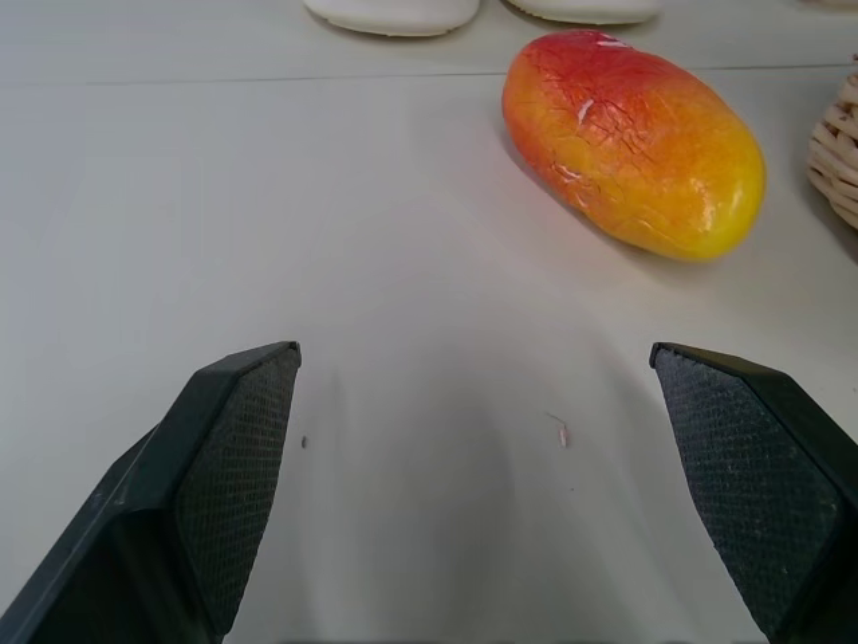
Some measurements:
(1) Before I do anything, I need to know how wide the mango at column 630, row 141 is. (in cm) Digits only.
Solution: 5.6
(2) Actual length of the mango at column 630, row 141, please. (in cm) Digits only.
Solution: 9.4
